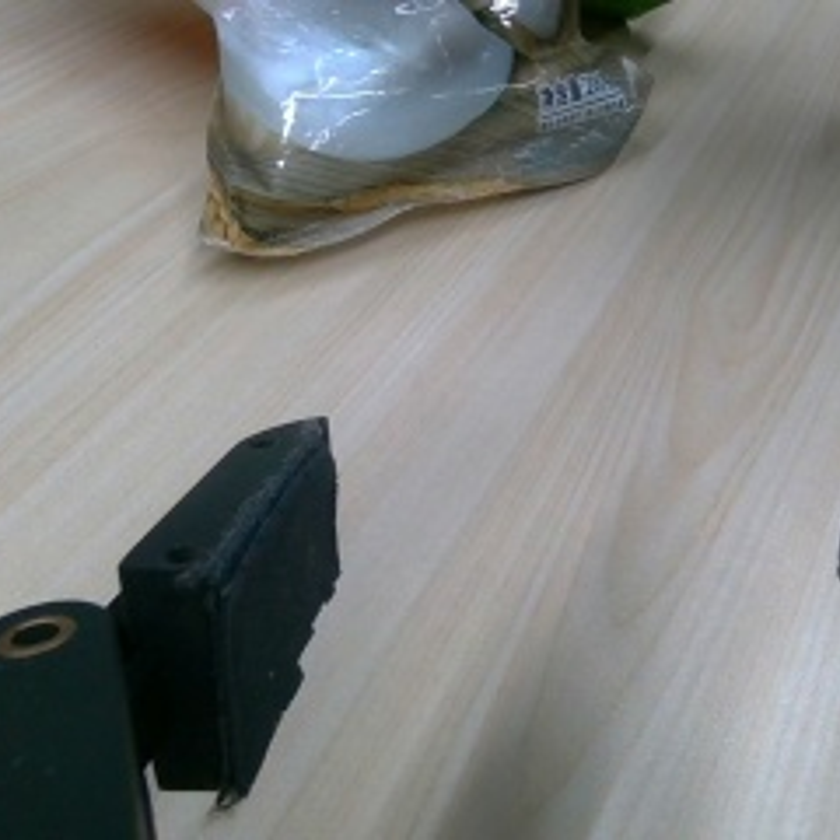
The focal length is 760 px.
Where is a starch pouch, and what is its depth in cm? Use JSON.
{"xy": [414, 103], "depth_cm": 20.1}
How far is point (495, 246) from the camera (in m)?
0.216
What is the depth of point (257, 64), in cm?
18.6
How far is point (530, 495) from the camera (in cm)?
17.1
